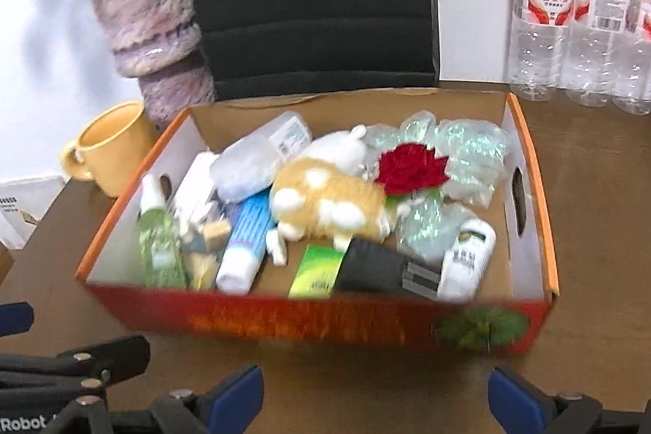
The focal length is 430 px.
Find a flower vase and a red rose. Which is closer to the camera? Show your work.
Flower vase: at (144, 3), depth ≈ 36.1 cm
Red rose: at (410, 167), depth ≈ 30.8 cm
Compare the depths: 30.8 < 36.1
Closer: red rose
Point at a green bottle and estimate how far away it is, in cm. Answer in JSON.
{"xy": [160, 248], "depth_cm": 30.3}
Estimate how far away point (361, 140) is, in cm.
37.4
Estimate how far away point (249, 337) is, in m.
0.300
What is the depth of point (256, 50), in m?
0.409
